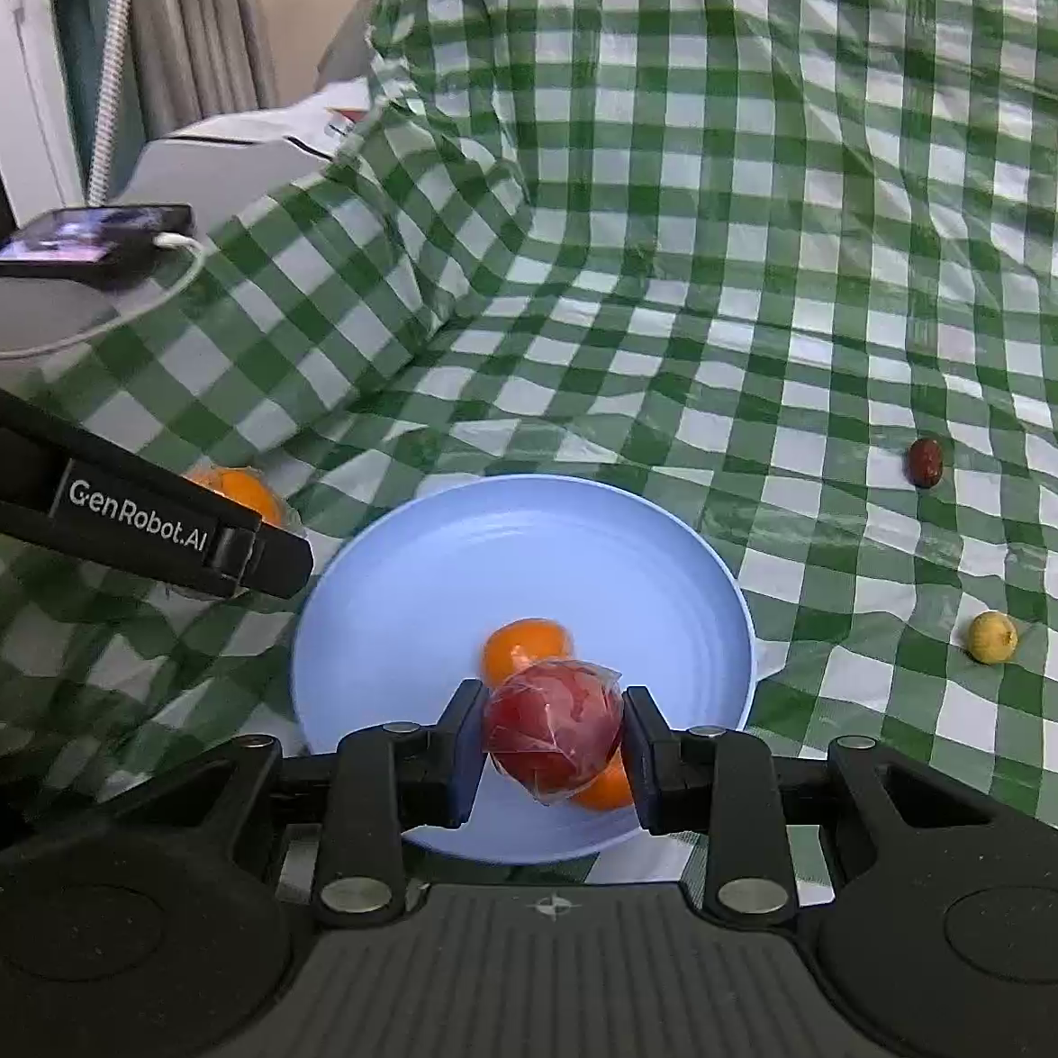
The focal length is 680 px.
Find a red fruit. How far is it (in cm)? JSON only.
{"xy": [554, 720], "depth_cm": 12.8}
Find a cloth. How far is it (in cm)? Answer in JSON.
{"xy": [694, 225], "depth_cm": 52.4}
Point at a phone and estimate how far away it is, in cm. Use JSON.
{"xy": [94, 245], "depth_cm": 29.1}
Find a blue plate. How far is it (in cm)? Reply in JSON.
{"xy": [399, 615], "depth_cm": 31.1}
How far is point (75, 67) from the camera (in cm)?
56.5
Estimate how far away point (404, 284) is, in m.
0.449
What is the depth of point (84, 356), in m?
0.274
